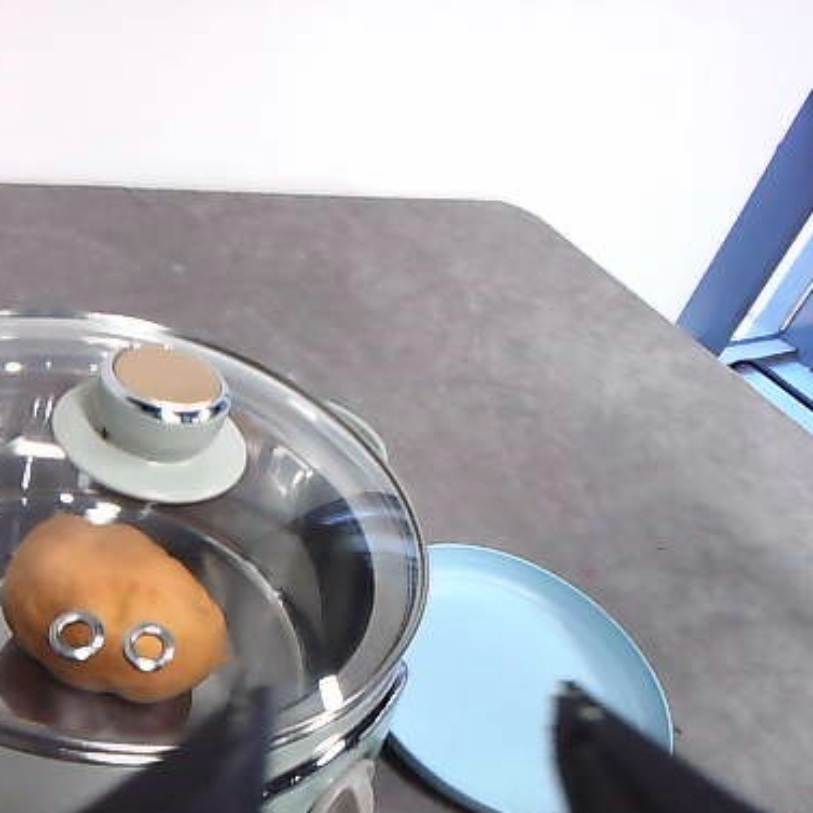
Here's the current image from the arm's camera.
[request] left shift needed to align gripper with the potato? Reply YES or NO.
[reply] YES.
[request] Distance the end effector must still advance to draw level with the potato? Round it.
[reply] Projected onto the approach axis, the distance from the fingertips to the potato comes to 24 cm.
